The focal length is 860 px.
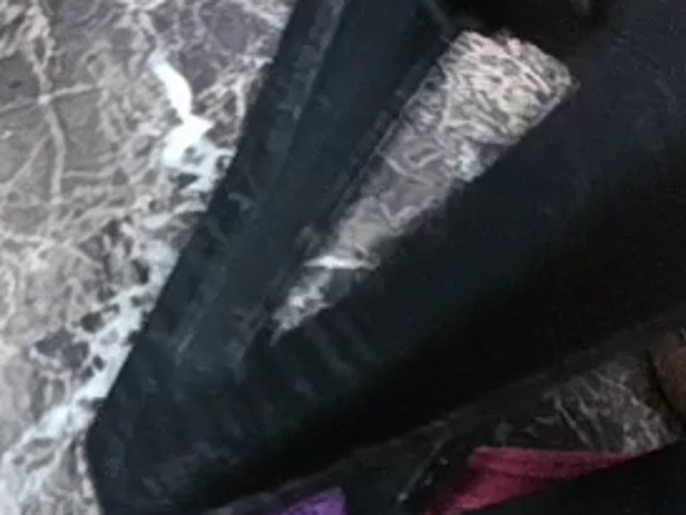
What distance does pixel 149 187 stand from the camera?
0.14m

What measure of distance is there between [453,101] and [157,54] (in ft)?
0.19

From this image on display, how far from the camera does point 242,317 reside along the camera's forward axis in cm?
7.9

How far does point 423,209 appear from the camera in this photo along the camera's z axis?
153 millimetres

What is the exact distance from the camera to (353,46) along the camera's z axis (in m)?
0.08

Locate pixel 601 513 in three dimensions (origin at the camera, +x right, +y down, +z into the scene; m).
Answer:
(0.028, 0.027, 0.087)

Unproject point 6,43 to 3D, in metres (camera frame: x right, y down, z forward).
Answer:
(-0.061, -0.040, 0.147)

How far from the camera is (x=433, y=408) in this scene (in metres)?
0.06

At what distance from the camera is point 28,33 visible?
0.15m

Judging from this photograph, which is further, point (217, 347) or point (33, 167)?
point (33, 167)

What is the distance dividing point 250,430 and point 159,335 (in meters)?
0.02

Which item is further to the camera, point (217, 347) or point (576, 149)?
point (217, 347)

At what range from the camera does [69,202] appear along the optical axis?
133 millimetres

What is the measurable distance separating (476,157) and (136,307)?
7.3 centimetres

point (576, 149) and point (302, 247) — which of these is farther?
point (302, 247)

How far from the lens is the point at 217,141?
14.8 centimetres

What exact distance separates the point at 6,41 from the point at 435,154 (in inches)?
3.27

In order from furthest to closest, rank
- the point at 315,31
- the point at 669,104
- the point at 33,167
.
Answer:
the point at 33,167 → the point at 315,31 → the point at 669,104

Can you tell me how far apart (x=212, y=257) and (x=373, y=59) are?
0.077 feet

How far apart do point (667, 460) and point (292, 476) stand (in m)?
0.04

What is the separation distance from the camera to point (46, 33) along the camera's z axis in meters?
0.15

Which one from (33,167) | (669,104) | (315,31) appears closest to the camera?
(669,104)

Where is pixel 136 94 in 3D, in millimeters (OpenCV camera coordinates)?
(-36, -29, 149)
